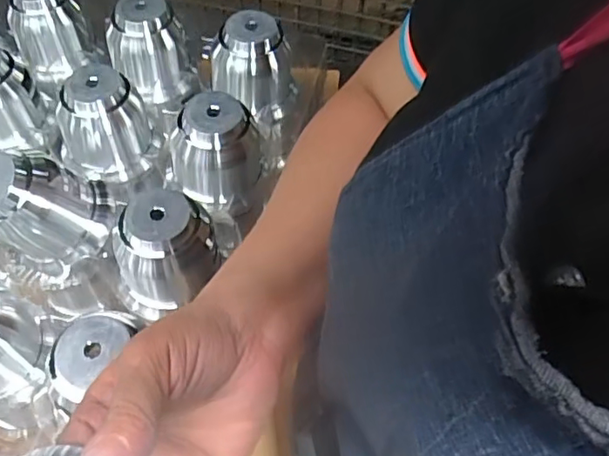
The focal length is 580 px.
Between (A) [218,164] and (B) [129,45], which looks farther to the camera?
(B) [129,45]

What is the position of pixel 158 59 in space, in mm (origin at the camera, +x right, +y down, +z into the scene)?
(-140, -161, 540)

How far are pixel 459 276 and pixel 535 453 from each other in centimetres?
5.9

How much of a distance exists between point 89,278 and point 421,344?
1.158 ft

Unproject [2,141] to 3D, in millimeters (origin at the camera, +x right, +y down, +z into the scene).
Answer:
(-286, -82, 518)

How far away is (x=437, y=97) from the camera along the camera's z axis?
24.8 centimetres

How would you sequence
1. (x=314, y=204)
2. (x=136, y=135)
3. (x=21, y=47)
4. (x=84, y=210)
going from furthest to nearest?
1. (x=21, y=47)
2. (x=136, y=135)
3. (x=84, y=210)
4. (x=314, y=204)

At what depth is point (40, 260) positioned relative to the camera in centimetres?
43.9

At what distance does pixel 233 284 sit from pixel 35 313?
0.819 ft

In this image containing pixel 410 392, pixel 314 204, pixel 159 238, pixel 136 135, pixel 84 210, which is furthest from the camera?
pixel 136 135

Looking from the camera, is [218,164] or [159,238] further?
[218,164]

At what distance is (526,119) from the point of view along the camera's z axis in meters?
0.188

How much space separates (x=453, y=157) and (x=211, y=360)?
12.4cm

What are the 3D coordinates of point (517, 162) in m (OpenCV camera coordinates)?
(0.063, -0.020, 0.180)

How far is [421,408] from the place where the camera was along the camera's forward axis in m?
0.203

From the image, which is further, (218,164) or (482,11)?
(218,164)

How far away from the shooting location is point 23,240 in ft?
1.343

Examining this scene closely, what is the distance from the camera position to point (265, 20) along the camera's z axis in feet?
1.727

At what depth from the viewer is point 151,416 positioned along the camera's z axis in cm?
20.9

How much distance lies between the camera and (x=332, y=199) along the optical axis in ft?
1.057

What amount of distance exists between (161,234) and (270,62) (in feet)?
0.724

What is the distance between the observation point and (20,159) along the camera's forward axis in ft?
1.304

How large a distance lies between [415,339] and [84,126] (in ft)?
1.171
